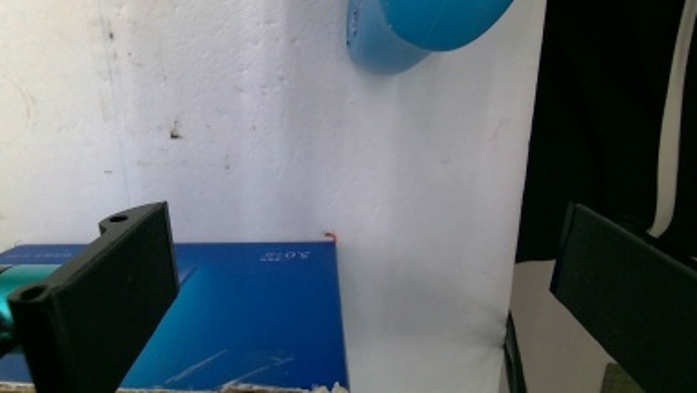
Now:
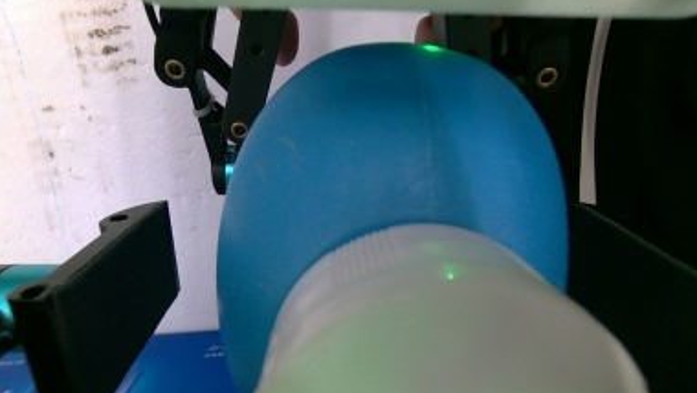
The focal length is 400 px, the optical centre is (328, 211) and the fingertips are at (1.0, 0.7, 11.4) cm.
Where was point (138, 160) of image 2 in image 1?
[201, 48]
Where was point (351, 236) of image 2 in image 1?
out of view
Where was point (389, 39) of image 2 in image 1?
out of view
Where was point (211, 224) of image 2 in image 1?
[273, 124]
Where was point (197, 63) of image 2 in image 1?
out of view
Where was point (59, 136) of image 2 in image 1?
[121, 16]
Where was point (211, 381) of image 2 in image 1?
[267, 286]
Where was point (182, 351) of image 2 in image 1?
[235, 257]
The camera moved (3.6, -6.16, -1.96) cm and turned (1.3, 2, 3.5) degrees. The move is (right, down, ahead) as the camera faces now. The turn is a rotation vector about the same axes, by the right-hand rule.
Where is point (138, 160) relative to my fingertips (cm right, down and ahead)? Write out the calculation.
In image 1: (201, 48)
Lens distortion: small
Corrected for the turn = (201, 48) rotated by (-1.3, -2, -3.5) degrees = (177, 65)
Parallax in y = 65 − 160 = -95 px
Pixels from centre = 65 − 211 = -146 px
Depth = (focal length × move down − pixels from centre × move ahead) ÷ parallax = (400 × (-6.16) − (-146) × (-1.96)) ÷ (-95) = (-2464 − 286.16) ÷ (-95) = -2750.16 ÷ (-95) = 28.9 cm
Right of the camera ≈ -13.9 cm
Down from the camera ≈ -3.7 cm
From the fingertips = (right, down, depth) − fingertips = (-13.9, -3.7, 28.9) − (1.0, 0.7, 11.4) = (-14.9, -4.4, 17.5) cm
Would the fingertips close on that exact spot? no
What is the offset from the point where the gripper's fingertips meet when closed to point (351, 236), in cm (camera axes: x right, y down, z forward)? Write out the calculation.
In image 1: out of view, so can't triangulate
Depth ≈ 6.9 cm
Right of the camera = (x − centre x) × depth ÷ focal length = (351 − 328) × 6.9 ÷ 400 = 0.4 cm
Down from the camera = (y − centre y) × depth ÷ focal length = (236 − 211) × 6.9 ÷ 400 = 0.4 cm
From the fingertips = (right, down, depth) − fingertips = (0.4, 0.4, 6.9) − (1.0, 0.7, 11.4) = (-0.6, -0.3, -4.5) cm
Would the fingertips close on that exact spot? maybe
